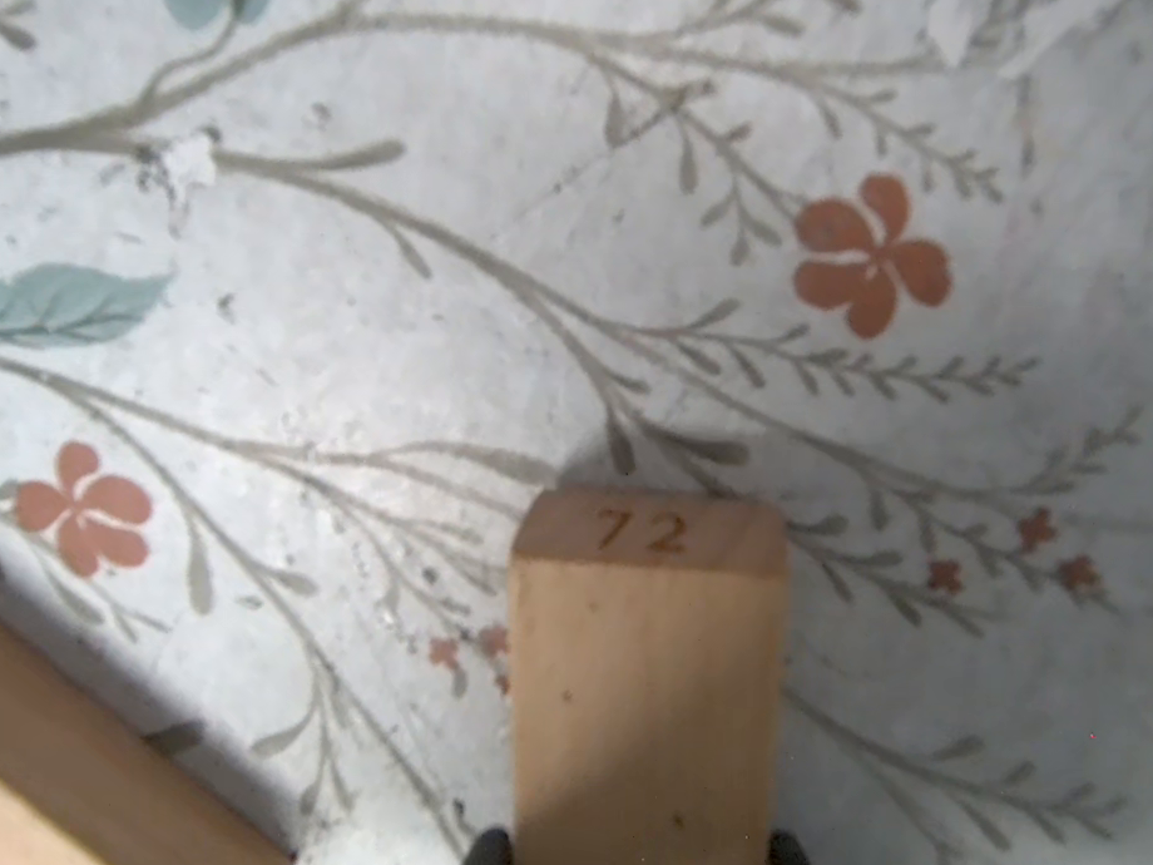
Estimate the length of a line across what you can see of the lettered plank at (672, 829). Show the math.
Actual span ≈ 2.5 cm
Edge pixels: (514, 829), (768, 829)
Apparent span = 768 - 514 = 254 px
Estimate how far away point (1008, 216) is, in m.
0.078
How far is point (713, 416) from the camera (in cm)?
8.5
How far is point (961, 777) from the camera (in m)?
0.094
